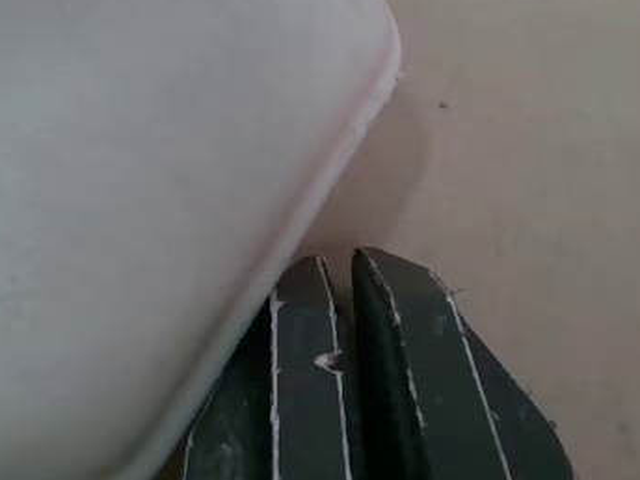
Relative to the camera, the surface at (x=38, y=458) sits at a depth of 0.065 m.
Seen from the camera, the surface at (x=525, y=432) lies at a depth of 0.066 m.
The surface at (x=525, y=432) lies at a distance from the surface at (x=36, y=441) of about 0.043 m.
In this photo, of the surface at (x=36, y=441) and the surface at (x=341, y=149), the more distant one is the surface at (x=341, y=149).
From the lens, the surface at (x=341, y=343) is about 0.071 m away.
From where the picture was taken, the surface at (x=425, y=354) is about 0.070 m away.
